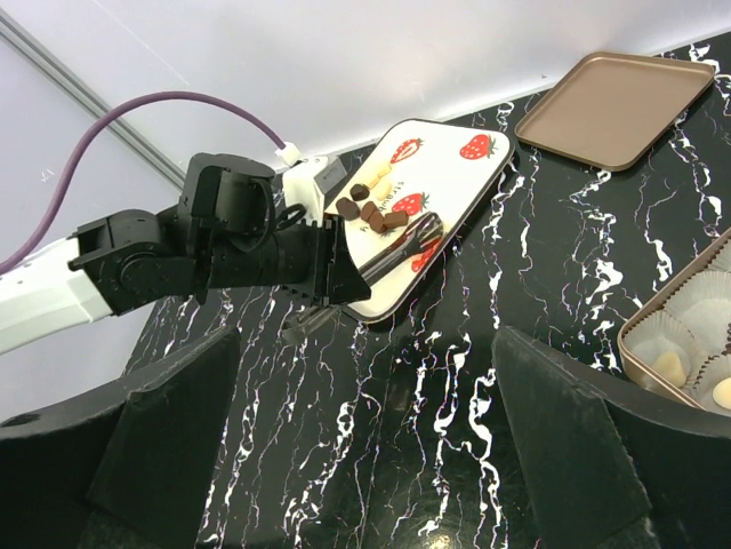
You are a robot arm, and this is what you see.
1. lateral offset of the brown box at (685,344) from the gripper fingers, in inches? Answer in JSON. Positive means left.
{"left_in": -11.4}
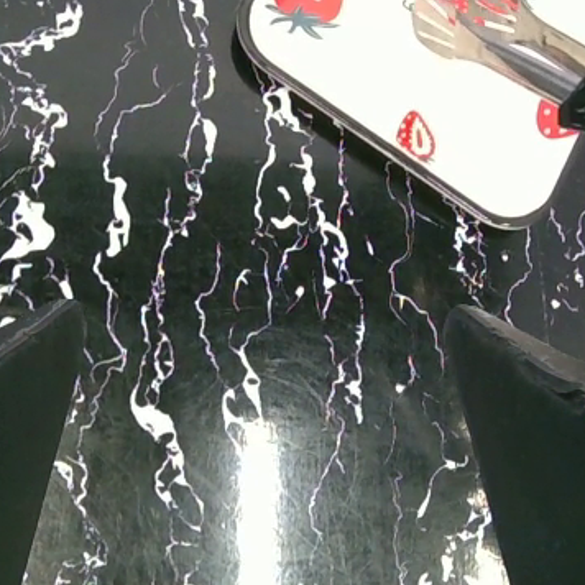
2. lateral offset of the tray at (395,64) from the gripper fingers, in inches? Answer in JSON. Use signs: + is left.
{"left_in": -3.6}
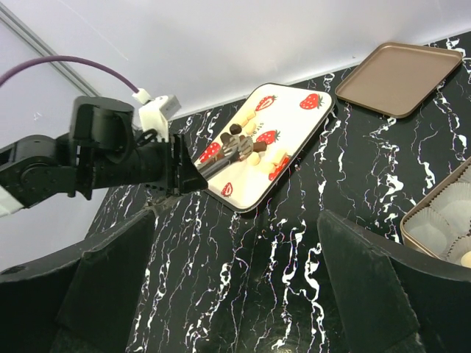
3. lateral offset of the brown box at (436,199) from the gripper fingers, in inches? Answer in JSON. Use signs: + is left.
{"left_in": -11.6}
